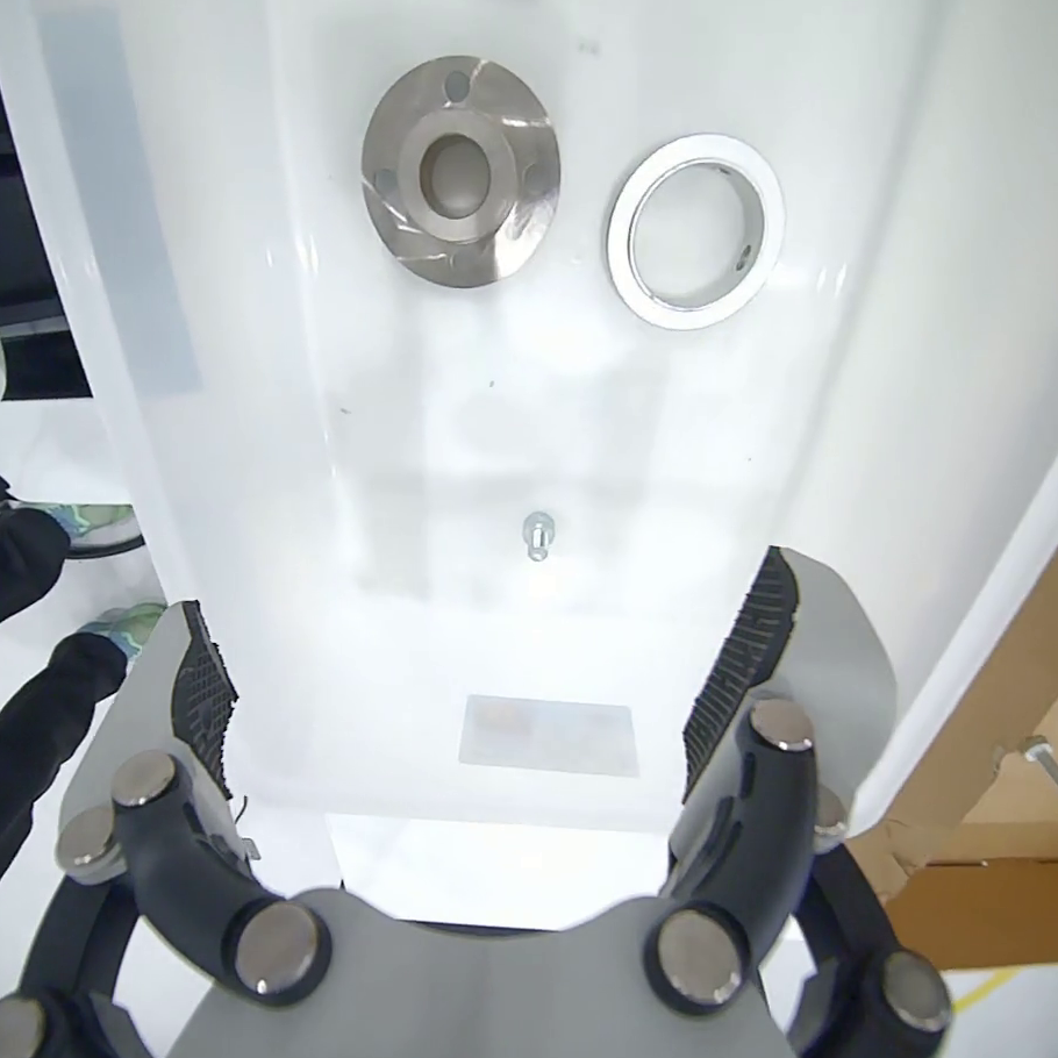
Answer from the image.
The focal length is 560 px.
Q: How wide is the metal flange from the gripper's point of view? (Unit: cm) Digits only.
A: 5.4
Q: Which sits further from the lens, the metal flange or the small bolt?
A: small bolt
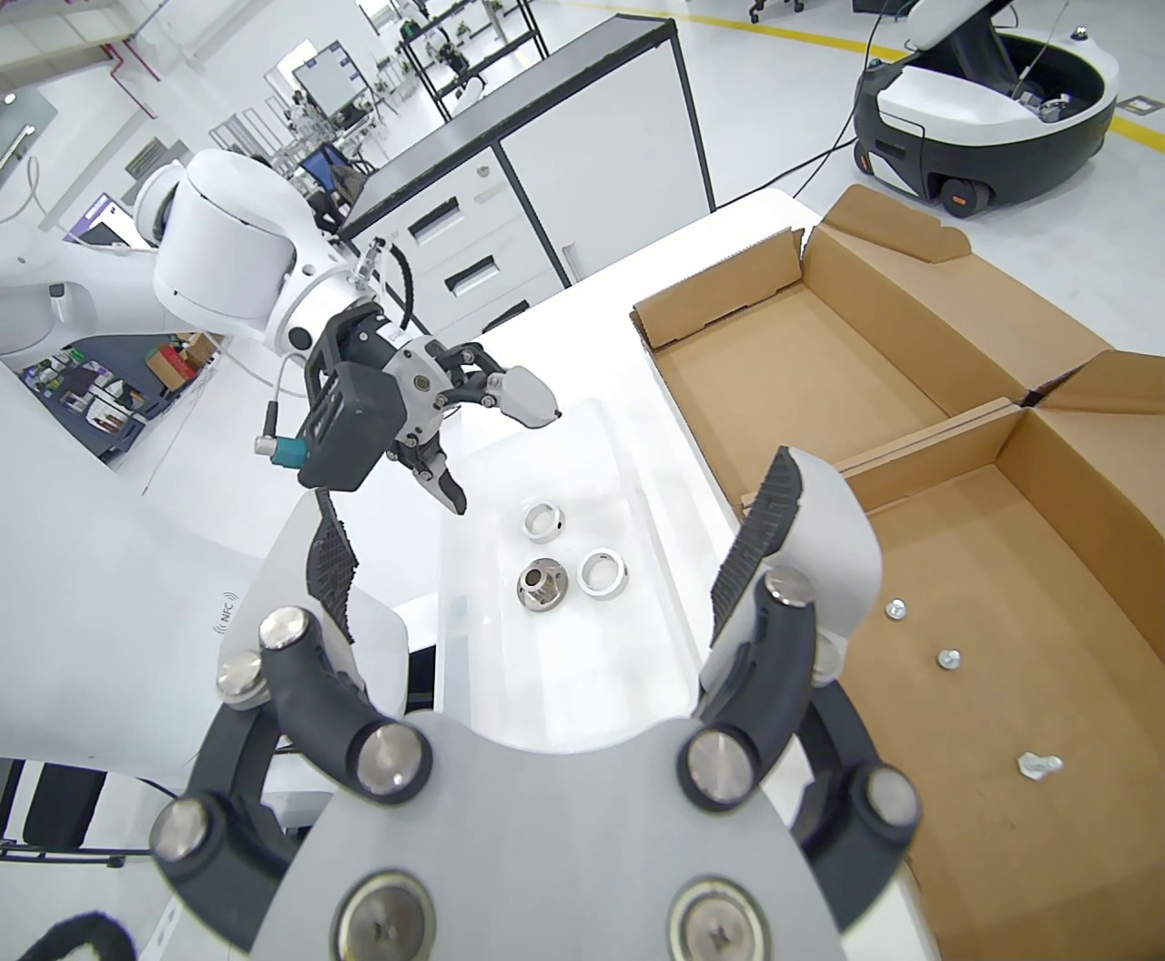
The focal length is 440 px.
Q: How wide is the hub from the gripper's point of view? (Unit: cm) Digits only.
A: 5.5
